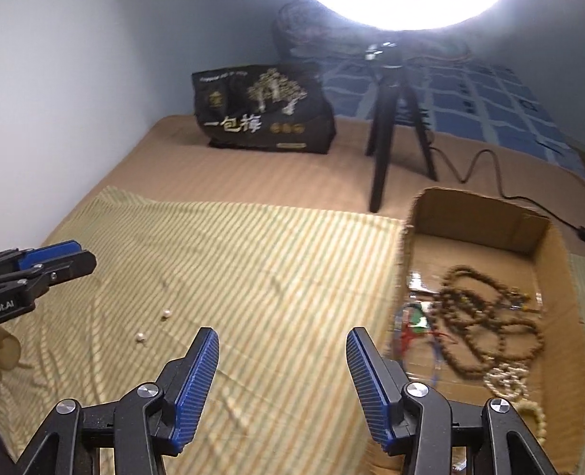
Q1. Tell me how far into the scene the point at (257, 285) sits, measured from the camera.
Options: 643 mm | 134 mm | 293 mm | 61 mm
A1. 293 mm

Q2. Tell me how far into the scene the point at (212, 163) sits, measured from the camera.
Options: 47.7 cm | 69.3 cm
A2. 47.7 cm

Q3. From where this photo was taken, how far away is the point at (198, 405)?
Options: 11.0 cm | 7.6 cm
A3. 7.6 cm

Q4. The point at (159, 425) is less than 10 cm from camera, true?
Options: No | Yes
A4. Yes

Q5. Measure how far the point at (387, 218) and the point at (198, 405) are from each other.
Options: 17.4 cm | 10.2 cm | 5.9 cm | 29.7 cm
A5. 29.7 cm

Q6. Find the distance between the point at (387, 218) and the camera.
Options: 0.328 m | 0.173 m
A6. 0.328 m

